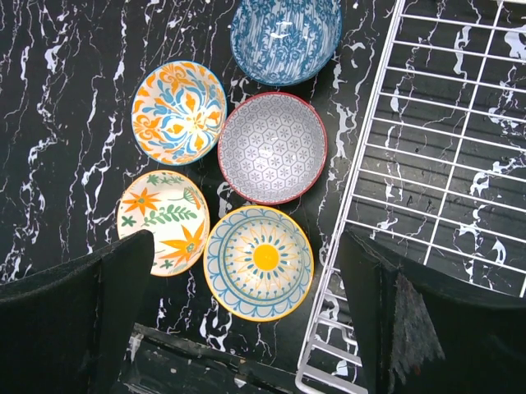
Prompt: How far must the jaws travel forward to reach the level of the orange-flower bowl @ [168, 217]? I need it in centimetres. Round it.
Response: Approximately 17 cm.

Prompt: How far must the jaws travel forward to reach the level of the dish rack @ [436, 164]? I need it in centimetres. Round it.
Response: Approximately 17 cm.

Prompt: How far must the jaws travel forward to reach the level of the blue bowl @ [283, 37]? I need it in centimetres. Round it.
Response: Approximately 31 cm.

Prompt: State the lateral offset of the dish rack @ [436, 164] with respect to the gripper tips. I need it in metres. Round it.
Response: Right 0.20 m.

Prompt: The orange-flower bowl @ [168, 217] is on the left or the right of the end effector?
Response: Left.

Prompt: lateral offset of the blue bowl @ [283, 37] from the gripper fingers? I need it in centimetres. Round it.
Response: Right 4 cm.

